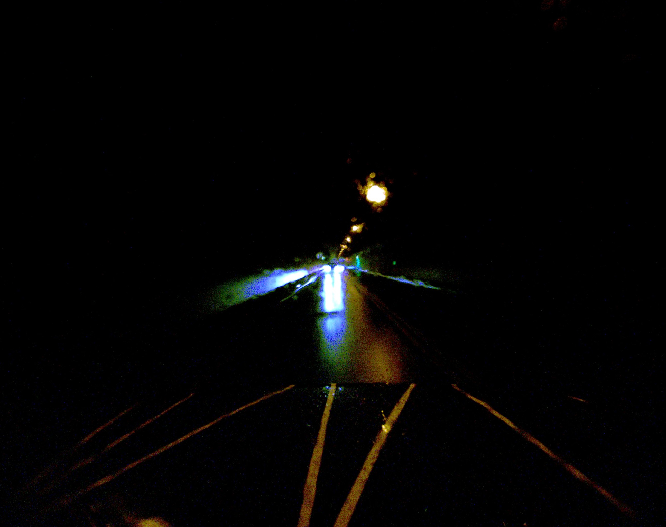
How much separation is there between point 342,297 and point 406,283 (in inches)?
292

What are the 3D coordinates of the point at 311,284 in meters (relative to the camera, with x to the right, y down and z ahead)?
(-1.84, 1.44, 18.35)

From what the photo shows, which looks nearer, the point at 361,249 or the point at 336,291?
the point at 336,291

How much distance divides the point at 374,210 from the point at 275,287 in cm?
787

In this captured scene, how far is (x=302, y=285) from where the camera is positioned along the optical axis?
644 inches

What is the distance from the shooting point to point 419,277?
1864 cm

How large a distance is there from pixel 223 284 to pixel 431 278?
44.5ft

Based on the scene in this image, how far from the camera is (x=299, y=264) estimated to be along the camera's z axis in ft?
78.0

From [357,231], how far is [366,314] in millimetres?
19261

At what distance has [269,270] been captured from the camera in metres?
12.8

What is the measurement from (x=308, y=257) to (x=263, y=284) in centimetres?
2081

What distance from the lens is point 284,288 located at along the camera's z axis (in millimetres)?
14319

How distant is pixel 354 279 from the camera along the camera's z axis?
21.9 m

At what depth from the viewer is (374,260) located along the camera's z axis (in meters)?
40.6

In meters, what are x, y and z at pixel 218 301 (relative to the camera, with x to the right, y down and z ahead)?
(-3.46, 1.06, 6.99)

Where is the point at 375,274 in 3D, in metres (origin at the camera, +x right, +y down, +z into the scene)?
(5.27, 1.04, 29.77)

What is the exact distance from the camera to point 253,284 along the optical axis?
33.0 feet

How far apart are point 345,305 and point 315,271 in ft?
101

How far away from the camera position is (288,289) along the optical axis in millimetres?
13945
